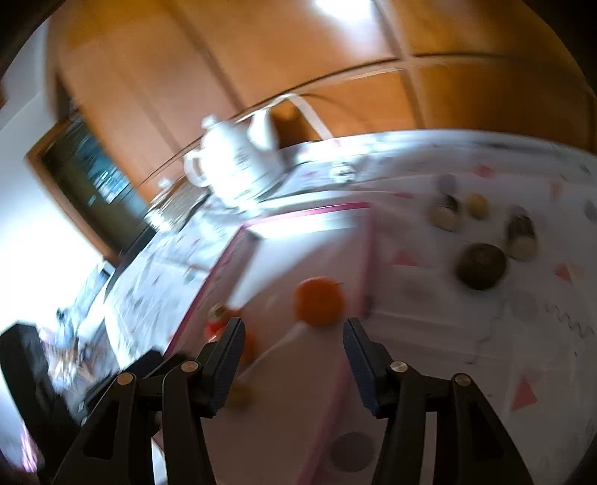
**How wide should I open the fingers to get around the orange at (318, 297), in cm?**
approximately 3.8cm

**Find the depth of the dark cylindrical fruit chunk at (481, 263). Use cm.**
approximately 13.4cm

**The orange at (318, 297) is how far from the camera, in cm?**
approximately 16.8cm

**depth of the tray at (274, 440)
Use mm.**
approximately 132mm

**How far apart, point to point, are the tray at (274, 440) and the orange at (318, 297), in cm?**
approximately 11.8cm

